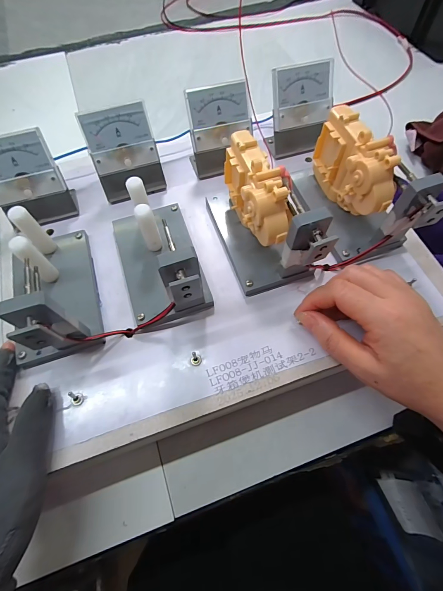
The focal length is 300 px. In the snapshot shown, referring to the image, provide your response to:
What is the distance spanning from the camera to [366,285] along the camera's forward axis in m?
0.23

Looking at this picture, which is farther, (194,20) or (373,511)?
(194,20)

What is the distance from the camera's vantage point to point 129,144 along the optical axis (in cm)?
29.6

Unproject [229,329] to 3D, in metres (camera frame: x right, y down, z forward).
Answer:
(0.007, 0.030, 0.262)

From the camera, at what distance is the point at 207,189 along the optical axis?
332 millimetres

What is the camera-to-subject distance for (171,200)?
32.7cm

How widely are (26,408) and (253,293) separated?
19.7cm

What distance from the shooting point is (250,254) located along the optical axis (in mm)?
285

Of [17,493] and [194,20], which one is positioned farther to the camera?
[194,20]

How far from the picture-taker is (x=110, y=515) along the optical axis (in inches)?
10.35

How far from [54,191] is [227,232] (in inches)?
6.69

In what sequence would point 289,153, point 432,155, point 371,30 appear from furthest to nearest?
point 371,30 > point 432,155 > point 289,153

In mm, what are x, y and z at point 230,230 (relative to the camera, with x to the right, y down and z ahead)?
(9, -65, 301)

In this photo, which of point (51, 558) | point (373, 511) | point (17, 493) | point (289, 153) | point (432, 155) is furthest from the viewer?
point (373, 511)

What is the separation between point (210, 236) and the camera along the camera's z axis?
1.002 ft

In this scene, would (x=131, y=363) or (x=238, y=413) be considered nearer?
(x=131, y=363)

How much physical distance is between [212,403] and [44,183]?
0.26 m

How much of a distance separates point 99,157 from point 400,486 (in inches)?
22.90

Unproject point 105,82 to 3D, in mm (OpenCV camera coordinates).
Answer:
(-201, -370, 525)

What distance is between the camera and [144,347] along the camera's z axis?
25.6cm

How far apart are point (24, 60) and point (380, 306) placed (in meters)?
0.76

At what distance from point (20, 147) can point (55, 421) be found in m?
0.24

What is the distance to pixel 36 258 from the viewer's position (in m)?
0.24
